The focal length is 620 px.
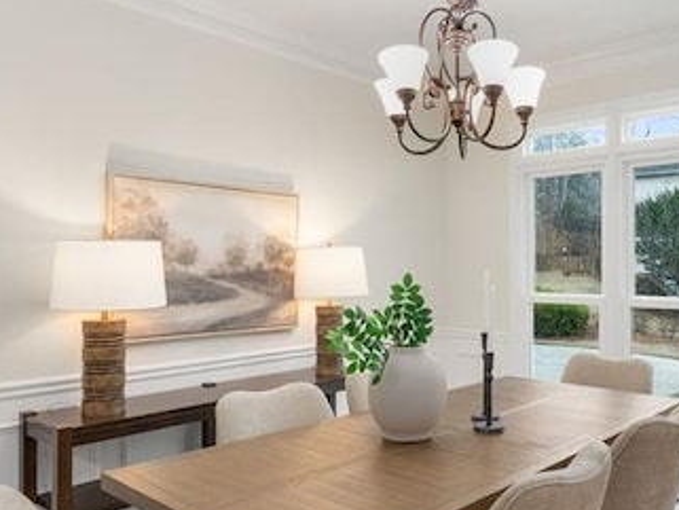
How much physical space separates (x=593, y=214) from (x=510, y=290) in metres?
0.81

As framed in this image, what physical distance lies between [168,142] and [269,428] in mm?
1722

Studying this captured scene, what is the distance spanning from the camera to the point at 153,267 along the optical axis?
294 cm

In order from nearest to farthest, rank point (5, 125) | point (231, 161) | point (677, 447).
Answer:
point (677, 447), point (5, 125), point (231, 161)

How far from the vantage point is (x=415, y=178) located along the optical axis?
15.2 feet

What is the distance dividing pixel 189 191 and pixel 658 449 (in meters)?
2.62

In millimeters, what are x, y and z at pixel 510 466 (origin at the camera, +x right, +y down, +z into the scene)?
(503, 621, 1756)

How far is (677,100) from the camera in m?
3.53

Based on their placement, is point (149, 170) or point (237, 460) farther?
point (149, 170)

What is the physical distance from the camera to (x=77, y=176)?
319cm

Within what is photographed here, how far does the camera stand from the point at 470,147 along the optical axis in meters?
4.75

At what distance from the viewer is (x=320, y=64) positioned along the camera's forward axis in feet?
13.4

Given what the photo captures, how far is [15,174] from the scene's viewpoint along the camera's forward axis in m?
3.03

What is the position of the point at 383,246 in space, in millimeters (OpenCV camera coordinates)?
(332, -58, 4416)

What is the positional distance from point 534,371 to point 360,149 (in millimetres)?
1986

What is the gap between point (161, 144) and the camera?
3.44 metres

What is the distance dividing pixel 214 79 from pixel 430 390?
7.76 feet

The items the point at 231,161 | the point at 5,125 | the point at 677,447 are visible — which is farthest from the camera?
the point at 231,161

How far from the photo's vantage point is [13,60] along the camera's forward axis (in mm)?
3036

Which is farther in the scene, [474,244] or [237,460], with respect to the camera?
[474,244]

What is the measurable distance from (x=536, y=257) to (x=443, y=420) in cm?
234

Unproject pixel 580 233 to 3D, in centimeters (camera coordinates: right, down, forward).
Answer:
(166, -15, 407)
